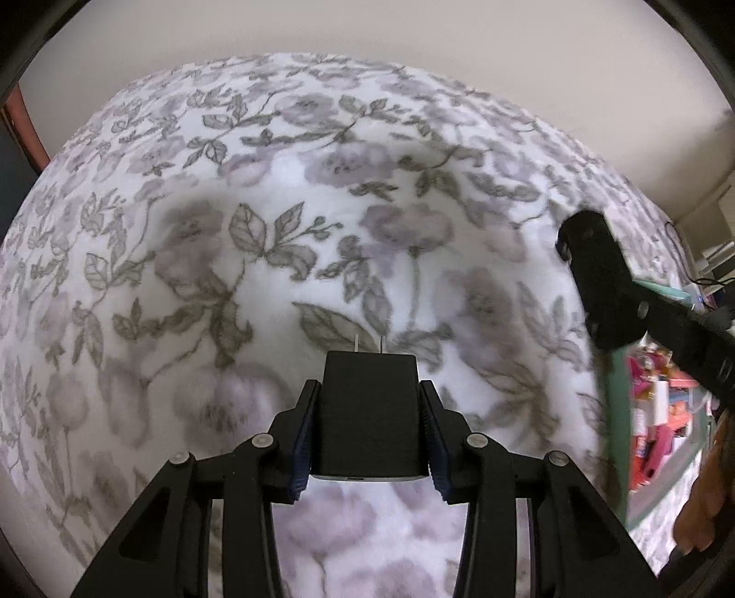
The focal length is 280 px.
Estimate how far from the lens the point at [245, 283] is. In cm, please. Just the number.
15.9
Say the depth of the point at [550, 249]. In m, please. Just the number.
0.202
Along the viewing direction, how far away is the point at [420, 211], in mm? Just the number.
193
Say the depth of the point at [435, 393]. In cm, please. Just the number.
10.4
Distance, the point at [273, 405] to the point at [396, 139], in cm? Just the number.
23.6
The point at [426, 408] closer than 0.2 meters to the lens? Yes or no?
yes
